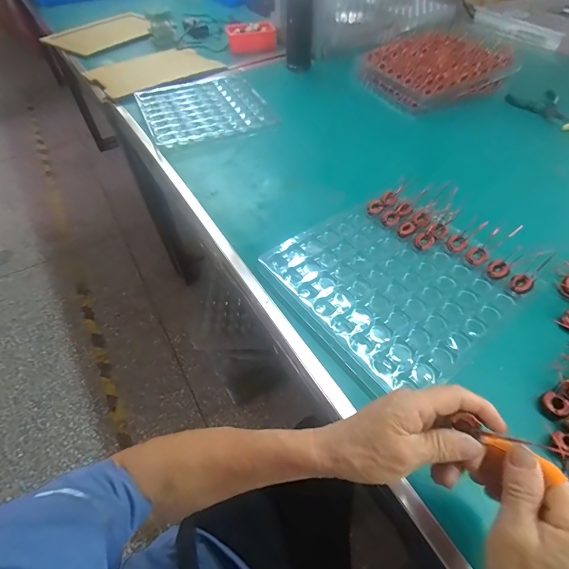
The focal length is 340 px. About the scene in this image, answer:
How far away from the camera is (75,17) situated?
1.446 metres

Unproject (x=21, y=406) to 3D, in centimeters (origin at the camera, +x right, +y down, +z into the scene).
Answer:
(-83.0, 38.6, 106.2)

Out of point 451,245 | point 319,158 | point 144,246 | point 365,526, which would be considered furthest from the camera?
point 144,246

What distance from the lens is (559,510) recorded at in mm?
221

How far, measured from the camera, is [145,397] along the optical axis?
1.075 meters

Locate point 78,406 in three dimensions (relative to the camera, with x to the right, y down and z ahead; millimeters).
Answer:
(-651, 388, 1066)

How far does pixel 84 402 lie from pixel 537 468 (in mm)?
1190

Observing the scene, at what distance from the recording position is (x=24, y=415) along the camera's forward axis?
1048mm

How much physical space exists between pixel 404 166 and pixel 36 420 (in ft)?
4.129

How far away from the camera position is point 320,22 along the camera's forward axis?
95.8 centimetres

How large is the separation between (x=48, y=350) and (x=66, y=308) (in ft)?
0.593

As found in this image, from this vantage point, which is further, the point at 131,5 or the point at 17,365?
the point at 131,5

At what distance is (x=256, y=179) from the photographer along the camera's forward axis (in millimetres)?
652

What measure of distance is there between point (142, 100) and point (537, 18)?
4.384 feet

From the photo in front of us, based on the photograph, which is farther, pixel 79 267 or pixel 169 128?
pixel 79 267

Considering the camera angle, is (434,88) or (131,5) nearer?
(434,88)

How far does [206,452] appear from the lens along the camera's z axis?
31.1 centimetres

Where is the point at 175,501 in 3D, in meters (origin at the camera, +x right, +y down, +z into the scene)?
(-0.103, 0.205, 0.319)

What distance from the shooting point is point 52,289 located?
1.343 m

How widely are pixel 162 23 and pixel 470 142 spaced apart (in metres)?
1.120

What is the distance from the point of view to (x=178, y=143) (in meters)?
0.719

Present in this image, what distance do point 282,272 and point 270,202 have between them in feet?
0.570

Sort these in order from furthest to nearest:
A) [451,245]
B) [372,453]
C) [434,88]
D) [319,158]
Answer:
[434,88]
[319,158]
[451,245]
[372,453]
